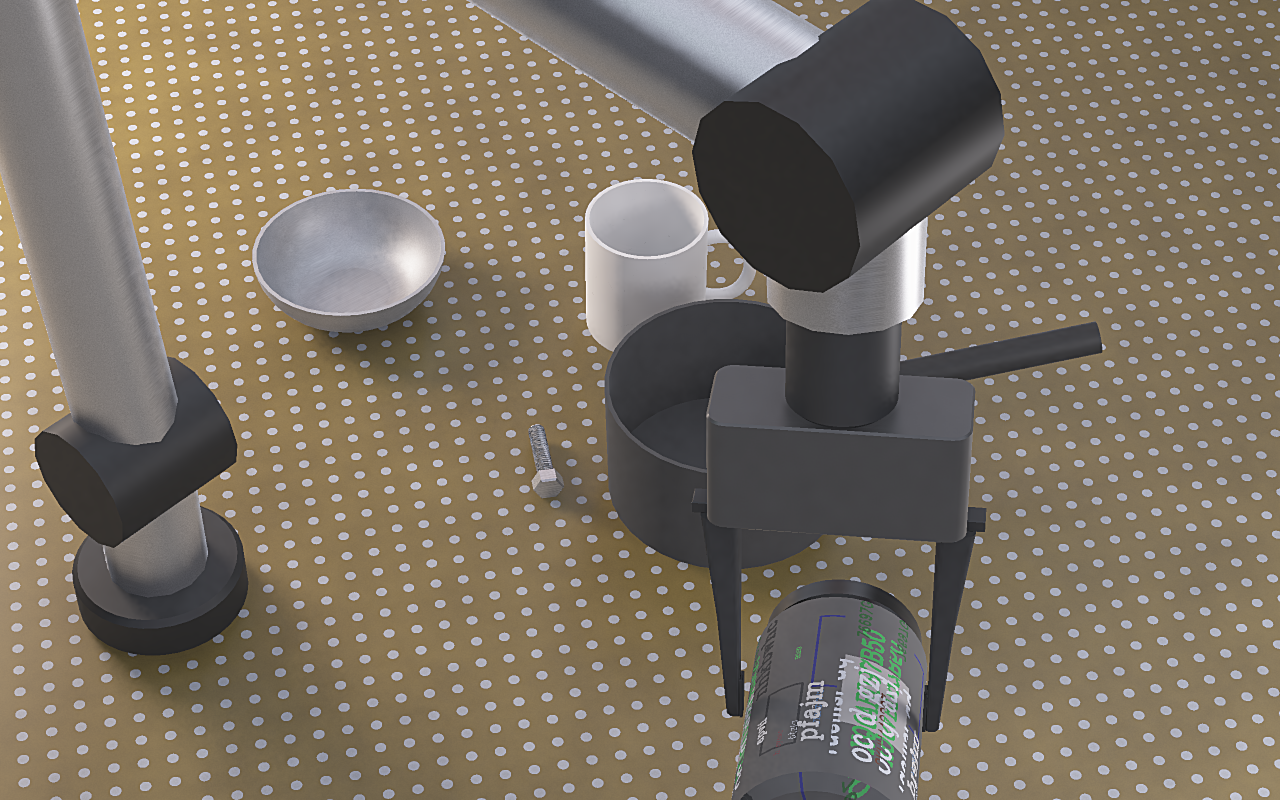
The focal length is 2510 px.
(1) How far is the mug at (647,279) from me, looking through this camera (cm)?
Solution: roughly 179 cm
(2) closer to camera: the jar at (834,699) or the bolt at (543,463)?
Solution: the jar
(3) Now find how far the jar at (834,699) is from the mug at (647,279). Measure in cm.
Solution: roughly 69 cm
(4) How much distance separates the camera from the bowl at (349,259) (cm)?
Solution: roughly 191 cm
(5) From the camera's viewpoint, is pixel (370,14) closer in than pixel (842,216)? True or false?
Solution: false
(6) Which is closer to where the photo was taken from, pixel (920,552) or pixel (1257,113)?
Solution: pixel (920,552)
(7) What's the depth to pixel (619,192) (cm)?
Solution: roughly 183 cm
